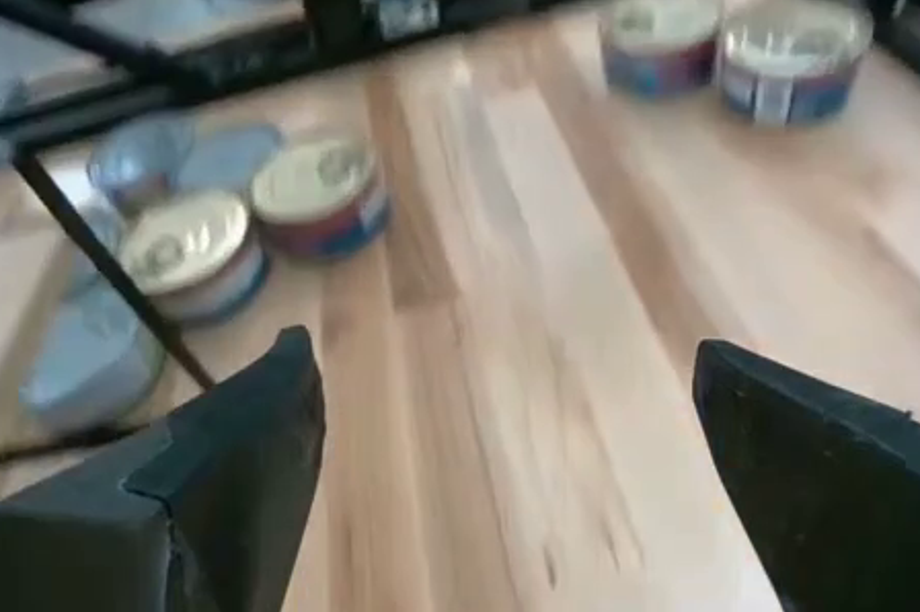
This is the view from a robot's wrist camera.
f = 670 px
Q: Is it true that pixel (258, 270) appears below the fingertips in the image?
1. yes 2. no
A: 2
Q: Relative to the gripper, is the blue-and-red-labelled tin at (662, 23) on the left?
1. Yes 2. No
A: 2
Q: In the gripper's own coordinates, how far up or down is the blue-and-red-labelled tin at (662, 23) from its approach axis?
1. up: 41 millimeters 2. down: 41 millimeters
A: 1
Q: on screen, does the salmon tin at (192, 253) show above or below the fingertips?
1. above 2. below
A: 1
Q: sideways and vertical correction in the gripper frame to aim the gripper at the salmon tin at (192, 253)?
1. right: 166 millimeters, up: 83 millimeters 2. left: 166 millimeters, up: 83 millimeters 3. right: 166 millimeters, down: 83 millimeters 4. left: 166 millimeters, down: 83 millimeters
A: 4
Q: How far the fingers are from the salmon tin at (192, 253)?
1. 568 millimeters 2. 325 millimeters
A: 2
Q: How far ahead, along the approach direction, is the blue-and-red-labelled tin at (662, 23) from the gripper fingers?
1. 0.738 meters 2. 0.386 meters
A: 2
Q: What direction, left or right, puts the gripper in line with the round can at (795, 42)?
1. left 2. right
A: 2
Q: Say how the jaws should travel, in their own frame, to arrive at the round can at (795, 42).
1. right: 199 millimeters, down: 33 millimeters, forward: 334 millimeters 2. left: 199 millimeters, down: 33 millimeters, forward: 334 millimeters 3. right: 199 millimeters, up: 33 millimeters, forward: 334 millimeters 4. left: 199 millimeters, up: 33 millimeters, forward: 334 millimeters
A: 3
